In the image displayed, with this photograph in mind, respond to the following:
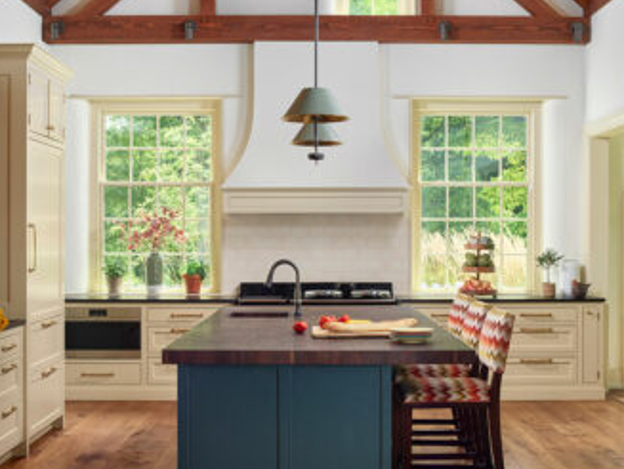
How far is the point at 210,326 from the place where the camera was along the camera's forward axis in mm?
5584

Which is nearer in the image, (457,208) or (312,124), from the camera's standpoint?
(312,124)

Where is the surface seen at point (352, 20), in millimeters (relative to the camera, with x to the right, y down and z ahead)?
(331, -1776, 8755)

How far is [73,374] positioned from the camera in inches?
337

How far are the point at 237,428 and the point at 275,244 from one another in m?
4.18

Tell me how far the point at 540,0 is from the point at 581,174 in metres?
1.48

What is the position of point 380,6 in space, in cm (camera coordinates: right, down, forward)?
(58, -193, 893)

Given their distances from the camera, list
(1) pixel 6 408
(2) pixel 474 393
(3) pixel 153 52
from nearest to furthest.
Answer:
(2) pixel 474 393 → (1) pixel 6 408 → (3) pixel 153 52

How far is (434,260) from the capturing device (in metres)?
9.14

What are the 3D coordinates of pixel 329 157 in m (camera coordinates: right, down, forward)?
(0.14, -0.63, 8.66)

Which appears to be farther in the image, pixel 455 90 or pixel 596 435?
pixel 455 90

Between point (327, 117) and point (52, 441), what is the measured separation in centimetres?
296

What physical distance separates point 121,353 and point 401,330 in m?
4.03

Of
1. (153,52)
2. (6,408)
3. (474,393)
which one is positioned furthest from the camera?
(153,52)

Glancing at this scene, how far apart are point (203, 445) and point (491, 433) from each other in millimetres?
1428

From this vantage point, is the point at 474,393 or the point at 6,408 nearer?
the point at 474,393

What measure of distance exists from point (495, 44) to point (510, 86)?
1.23ft

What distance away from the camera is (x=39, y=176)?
6750mm

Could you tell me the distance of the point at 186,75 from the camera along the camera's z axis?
8.84 meters

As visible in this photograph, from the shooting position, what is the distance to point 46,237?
6.91 metres

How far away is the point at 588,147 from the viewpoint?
8.78 metres

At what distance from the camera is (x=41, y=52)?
21.9ft

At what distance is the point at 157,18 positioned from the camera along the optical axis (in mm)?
8777
